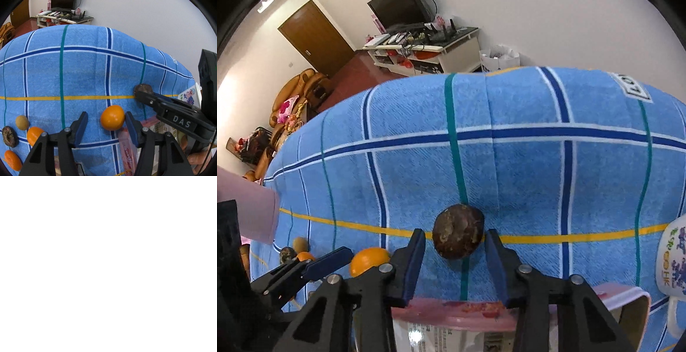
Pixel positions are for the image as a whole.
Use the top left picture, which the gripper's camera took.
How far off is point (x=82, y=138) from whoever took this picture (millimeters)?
It's 113 millimeters away.
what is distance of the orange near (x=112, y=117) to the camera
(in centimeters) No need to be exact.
About 11 centimeters.
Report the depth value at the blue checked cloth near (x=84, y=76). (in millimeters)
Depth: 129 millimeters.
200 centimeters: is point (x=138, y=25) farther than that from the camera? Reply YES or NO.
NO
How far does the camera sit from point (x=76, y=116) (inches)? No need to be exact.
5 inches.
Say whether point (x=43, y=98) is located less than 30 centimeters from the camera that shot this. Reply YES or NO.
YES
